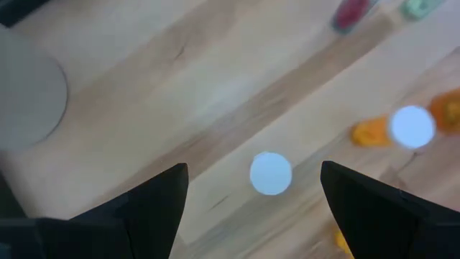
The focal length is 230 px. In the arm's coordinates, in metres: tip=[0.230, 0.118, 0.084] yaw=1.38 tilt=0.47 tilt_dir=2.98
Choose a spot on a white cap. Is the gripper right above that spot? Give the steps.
White cap: at (270, 175)
Where the gripper would land: (248, 168)
Error right in the image ≈ 0.014 m
Error up in the image ≈ -0.004 m
Image right, in the arm's axes = (cos(yaw), sin(yaw)) = (cos(1.38), sin(1.38)) = (0.190, 0.982)
Image up, in the arm's axes = (-sin(yaw), cos(yaw)) = (-0.982, 0.190)
Move = error right × image right + error up × image up = 0.014 × (0.190, 0.982) + (-0.004) × (-0.982, 0.190) = (0.007, 0.013) m
Goal = tip + move = (0.230, 0.118) + (0.007, 0.013) = (0.237, 0.131) m
Length of the move = √(0.007² + 0.013²) = 0.015 m
Lined up (within 0.02 m)? 0.015 < 0.02, so yes
